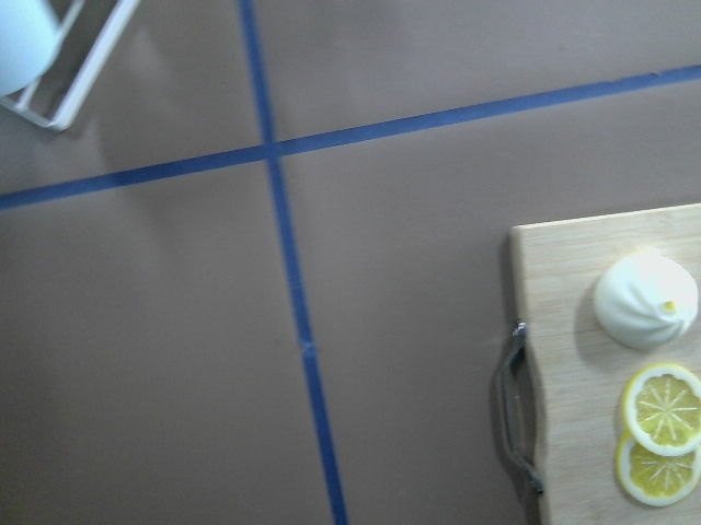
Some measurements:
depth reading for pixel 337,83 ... 34.3 centimeters.
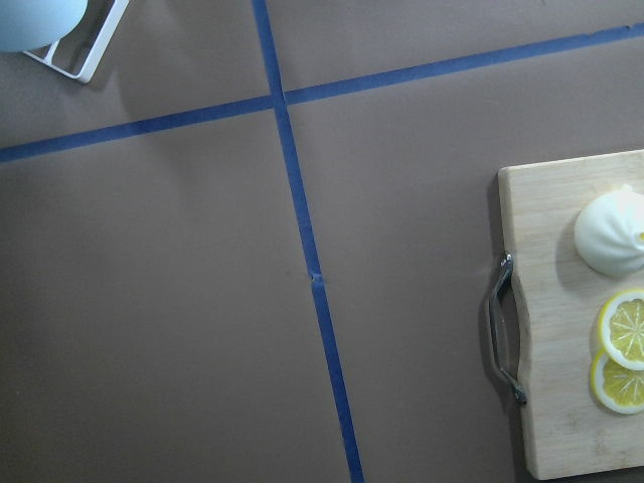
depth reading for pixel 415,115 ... 33.6 centimeters.
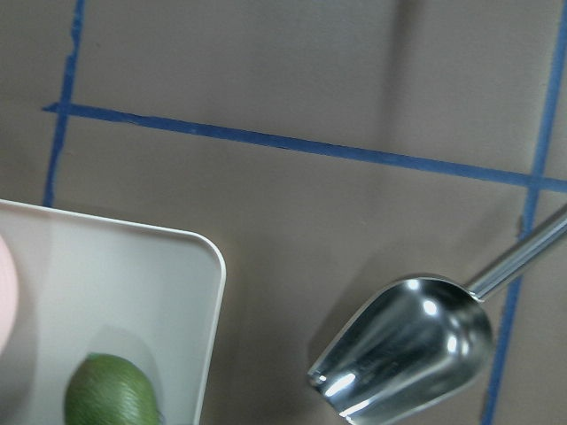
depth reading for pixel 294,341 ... 35.1 centimeters.
